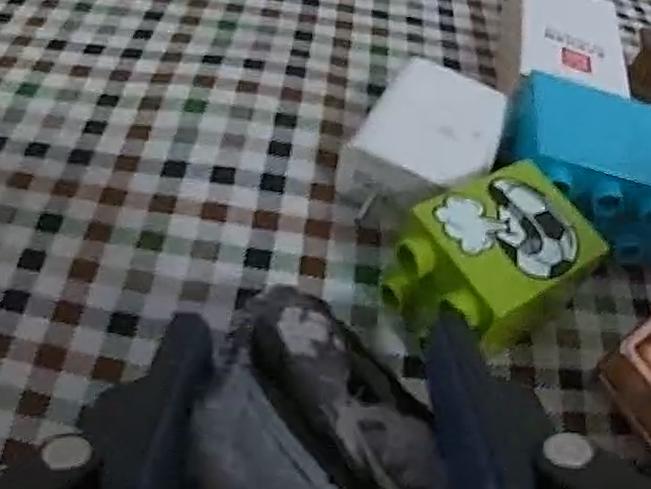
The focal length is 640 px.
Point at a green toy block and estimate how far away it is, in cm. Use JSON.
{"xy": [495, 249], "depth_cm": 13.1}
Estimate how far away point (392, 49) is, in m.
0.227
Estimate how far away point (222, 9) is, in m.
0.229
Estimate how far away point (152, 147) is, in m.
0.179
